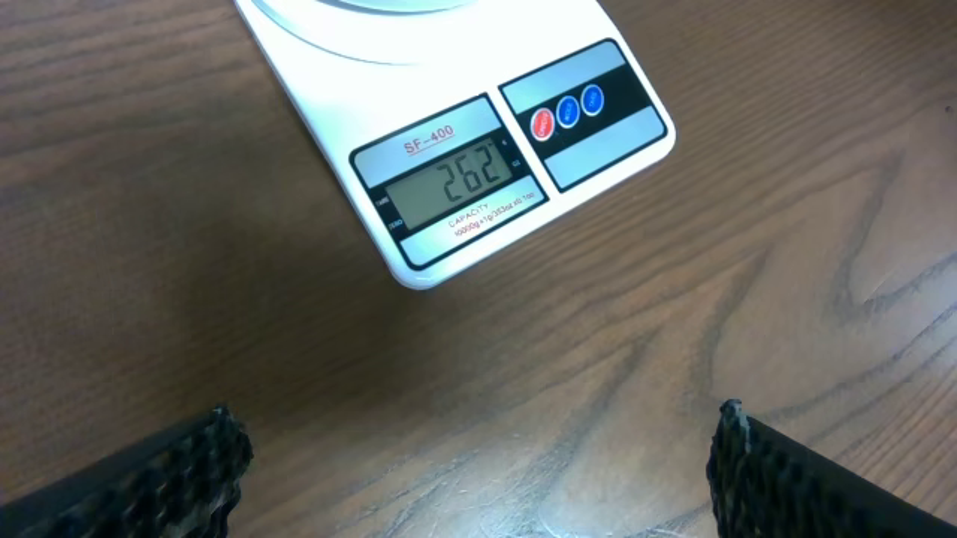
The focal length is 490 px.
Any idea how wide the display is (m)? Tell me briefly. 0.021 m
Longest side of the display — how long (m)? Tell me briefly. Roughly 0.051 m.
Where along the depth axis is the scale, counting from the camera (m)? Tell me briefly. 0.210 m or so.
